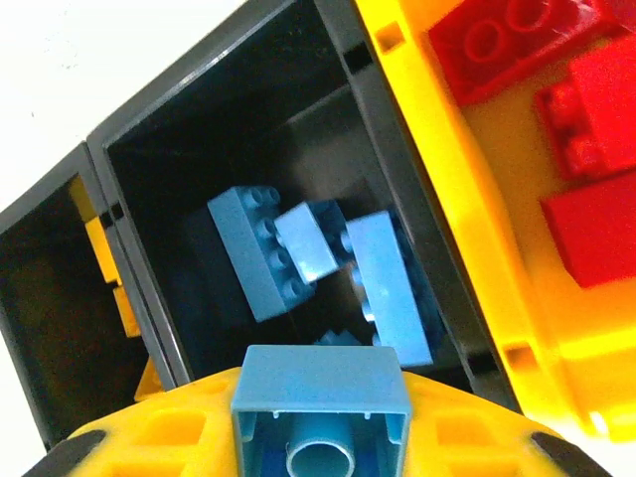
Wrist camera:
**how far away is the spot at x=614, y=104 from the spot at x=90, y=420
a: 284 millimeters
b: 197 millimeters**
a

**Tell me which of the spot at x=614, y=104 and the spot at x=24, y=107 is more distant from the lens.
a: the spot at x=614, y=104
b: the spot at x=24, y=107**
b

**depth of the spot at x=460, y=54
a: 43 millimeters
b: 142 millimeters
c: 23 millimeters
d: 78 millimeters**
b

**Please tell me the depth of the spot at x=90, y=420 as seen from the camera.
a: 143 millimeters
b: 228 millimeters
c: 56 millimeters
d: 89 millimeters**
b

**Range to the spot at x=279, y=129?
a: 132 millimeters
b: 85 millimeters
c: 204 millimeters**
c

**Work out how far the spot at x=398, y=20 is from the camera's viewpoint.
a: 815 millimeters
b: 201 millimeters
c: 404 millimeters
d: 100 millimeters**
d

